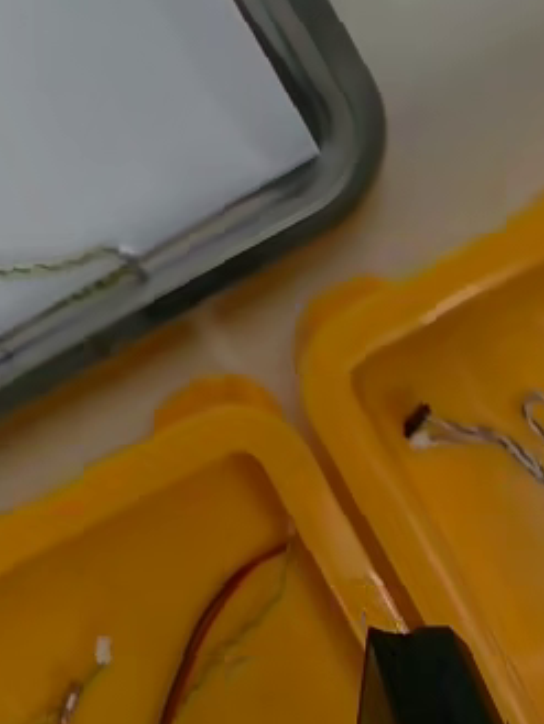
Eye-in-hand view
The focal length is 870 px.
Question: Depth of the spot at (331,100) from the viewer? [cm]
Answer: 29.1 centimeters.

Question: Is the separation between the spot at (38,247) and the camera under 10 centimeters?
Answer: No.

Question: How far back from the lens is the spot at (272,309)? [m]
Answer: 0.328 meters.

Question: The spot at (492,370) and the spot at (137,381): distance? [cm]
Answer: 13.2 centimeters.

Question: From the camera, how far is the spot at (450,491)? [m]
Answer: 0.346 meters.

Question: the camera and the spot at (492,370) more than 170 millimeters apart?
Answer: Yes.

